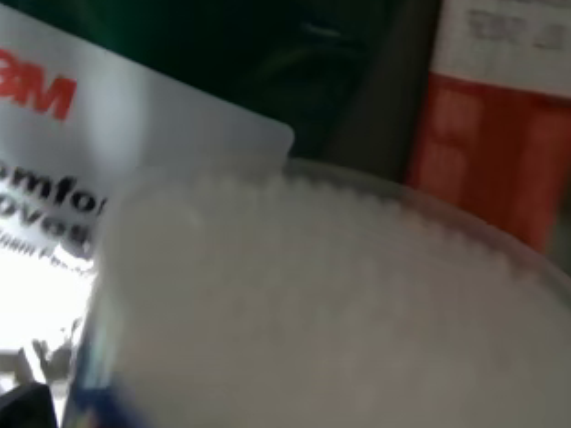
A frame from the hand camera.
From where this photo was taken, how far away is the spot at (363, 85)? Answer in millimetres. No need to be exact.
Approx. 110 mm.
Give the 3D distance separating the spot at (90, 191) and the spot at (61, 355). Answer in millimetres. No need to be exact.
Approx. 38 mm.
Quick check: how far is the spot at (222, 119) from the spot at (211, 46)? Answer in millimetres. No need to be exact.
Approx. 13 mm.
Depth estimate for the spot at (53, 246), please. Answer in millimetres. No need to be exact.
Approx. 115 mm.
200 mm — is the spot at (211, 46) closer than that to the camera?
Yes.
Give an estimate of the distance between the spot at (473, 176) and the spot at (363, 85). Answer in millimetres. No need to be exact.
Approx. 27 mm.
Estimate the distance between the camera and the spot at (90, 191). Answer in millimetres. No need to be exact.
Approx. 111 mm.
